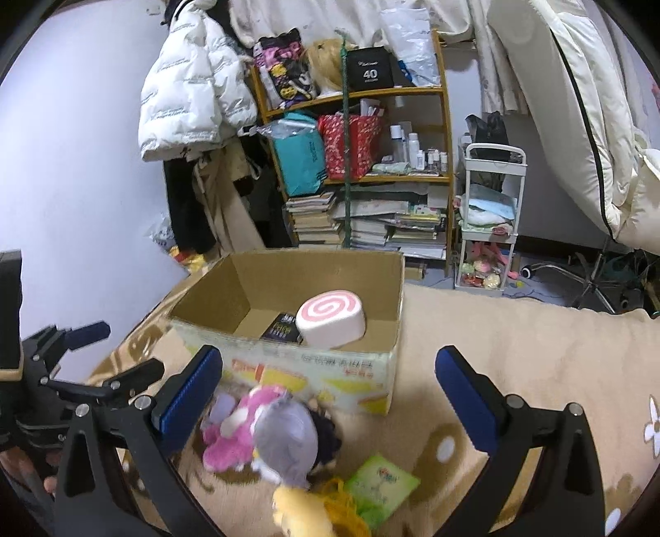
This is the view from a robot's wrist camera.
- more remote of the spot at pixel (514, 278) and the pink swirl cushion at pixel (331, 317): the spot at pixel (514, 278)
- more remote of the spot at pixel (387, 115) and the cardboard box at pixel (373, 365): the spot at pixel (387, 115)
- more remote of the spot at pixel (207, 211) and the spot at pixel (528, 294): the spot at pixel (207, 211)
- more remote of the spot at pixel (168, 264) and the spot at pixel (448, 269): the spot at pixel (168, 264)
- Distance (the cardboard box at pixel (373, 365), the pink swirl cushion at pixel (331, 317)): 4.6 inches
